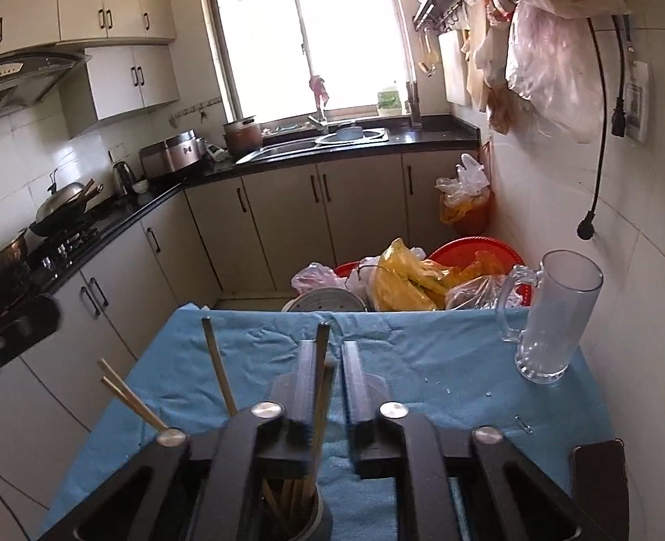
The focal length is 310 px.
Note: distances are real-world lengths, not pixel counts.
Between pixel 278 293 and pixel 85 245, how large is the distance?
1.068 meters

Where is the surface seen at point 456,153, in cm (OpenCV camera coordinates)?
(51.6, -48.3, 113.8)

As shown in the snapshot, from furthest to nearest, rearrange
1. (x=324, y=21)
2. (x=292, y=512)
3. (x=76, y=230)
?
1. (x=324, y=21)
2. (x=76, y=230)
3. (x=292, y=512)

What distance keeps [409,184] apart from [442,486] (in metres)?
1.312

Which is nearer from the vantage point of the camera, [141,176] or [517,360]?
[517,360]

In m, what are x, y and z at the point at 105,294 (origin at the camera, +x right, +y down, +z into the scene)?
(-0.865, 0.092, 0.943)

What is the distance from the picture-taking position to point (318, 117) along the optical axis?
5.120 ft

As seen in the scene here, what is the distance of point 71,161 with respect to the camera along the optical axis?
3.778ft

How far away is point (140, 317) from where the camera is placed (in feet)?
3.720

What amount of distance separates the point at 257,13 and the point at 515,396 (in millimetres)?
2184

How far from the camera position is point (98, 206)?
1.384 metres

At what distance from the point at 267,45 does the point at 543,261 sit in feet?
6.451

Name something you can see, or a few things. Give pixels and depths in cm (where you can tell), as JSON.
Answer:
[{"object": "clear glass mug", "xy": [556, 320]}, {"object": "dark phone", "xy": [601, 480]}, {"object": "chopstick", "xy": [321, 370]}, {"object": "holder", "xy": [290, 523], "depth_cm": 17.7}]

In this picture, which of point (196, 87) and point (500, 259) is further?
point (196, 87)

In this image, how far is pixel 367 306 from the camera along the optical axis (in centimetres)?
81.8

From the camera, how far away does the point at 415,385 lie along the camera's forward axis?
0.357m

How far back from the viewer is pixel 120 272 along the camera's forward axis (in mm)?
1030

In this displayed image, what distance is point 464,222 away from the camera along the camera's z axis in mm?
1083
